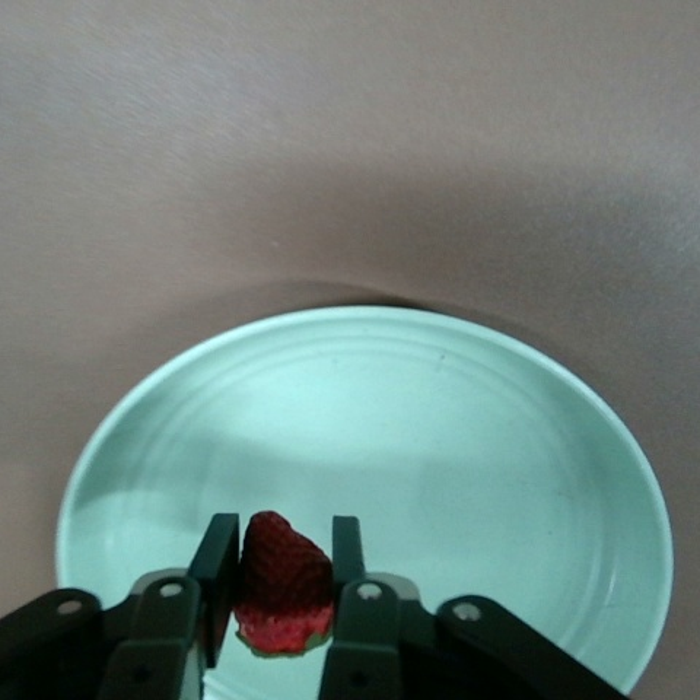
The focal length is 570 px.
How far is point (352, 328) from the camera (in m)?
0.168
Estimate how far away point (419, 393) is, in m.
0.181
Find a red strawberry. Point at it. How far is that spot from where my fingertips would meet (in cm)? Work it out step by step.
Where the fingertips would meet: pixel (284, 570), depth: about 16.4 cm
Red strawberry: pixel (282, 584), depth: about 14.2 cm
Forward = object depth - fingertip depth = 14.2 - 16.4 = -2.2 cm
Right of the fingertips: about 0.1 cm
Down from the fingertips: about -0.5 cm
Straight-line distance = sqrt(forward^2 + right^2 + down^2) = sqrt((-2.2)^2 + 0.1^2 + (-0.5)^2) = 2.3 cm
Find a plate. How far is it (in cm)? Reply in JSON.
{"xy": [461, 438], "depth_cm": 18.6}
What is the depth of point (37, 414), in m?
0.197
